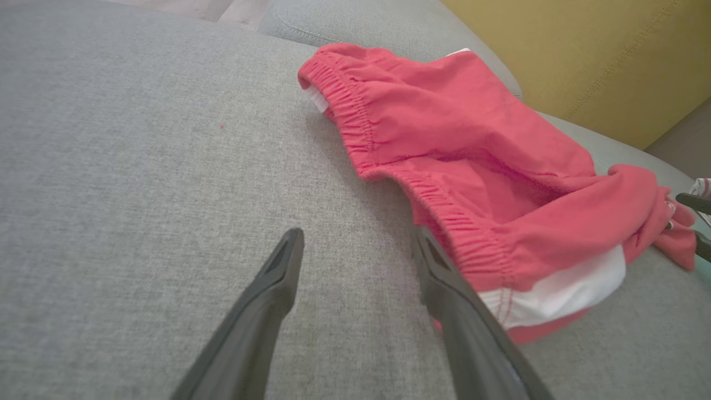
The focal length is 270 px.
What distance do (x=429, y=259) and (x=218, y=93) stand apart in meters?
0.178

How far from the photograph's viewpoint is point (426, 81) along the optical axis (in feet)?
0.741

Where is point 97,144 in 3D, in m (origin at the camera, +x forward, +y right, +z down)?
(0.131, -0.130, -0.034)

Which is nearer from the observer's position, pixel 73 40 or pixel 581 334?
pixel 581 334

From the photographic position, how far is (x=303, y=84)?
176 millimetres

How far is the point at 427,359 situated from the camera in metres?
0.113

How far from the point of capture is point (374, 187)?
0.532 ft

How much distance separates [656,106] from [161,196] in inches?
32.39

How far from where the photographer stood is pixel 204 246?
0.114 metres

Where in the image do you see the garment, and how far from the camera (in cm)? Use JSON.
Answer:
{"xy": [472, 145], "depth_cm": 15.5}

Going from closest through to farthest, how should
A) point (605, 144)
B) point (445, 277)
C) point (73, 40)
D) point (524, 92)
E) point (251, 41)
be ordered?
point (445, 277) < point (73, 40) < point (251, 41) < point (605, 144) < point (524, 92)

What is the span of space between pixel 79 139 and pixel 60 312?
9.1 centimetres

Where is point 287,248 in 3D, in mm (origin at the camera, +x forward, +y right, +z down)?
(93, -24, 12)

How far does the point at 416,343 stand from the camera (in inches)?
4.53

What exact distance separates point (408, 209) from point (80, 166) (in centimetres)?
16.5

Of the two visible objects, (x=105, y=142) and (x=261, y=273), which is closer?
(x=261, y=273)

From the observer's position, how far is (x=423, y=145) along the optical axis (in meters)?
0.149

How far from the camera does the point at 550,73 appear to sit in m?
0.569
